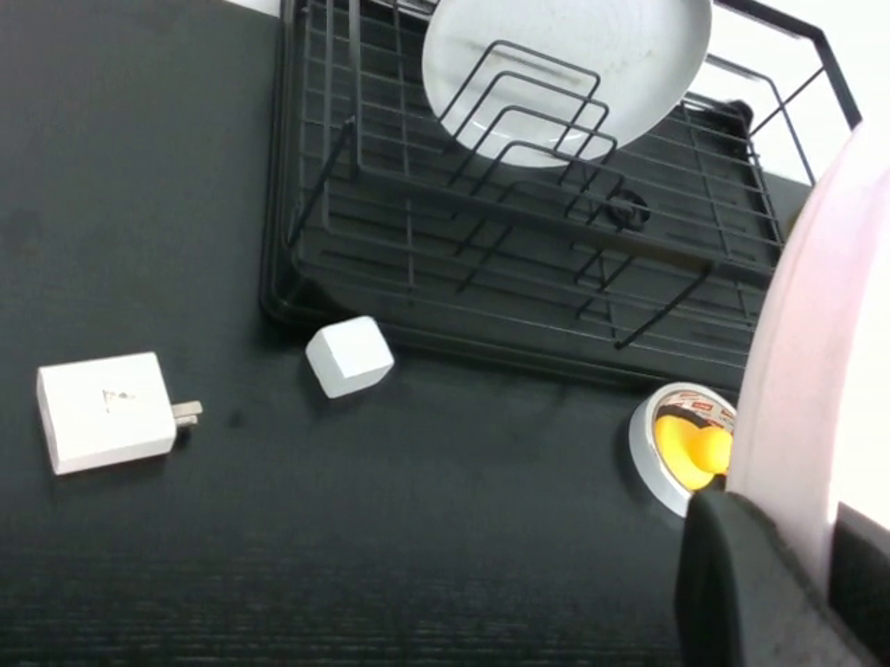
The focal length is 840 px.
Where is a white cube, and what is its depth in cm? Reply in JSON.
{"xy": [349, 356], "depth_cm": 46.5}
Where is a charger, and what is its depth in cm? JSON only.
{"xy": [110, 409], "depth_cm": 39.1}
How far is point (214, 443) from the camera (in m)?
0.433
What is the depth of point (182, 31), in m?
0.592
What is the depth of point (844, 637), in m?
0.077
